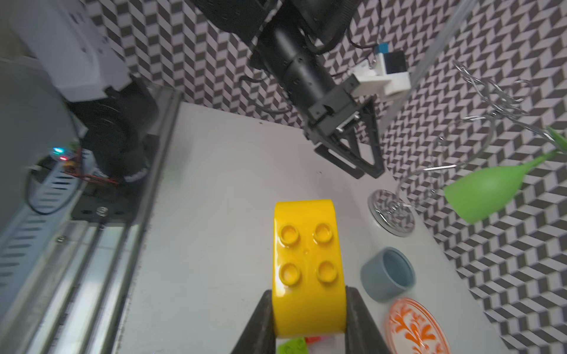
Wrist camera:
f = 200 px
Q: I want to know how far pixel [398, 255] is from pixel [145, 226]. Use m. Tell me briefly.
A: The 3D distance between pixel [398, 255] and pixel [145, 226] comes to 0.448 m.
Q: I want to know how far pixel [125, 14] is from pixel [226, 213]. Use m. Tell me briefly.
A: The 3D distance between pixel [125, 14] and pixel [226, 213] comes to 0.476 m.
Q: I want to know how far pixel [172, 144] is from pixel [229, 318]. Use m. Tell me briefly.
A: The 3D distance between pixel [172, 144] and pixel [229, 318] comes to 0.349 m.
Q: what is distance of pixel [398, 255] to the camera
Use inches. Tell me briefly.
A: Along the camera's viewing axis, pixel [398, 255] is 15.2 in out.
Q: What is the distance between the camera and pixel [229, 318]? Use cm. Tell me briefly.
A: The camera is separated from pixel [229, 318] by 27.9 cm.
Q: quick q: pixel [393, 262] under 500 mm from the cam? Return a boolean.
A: True
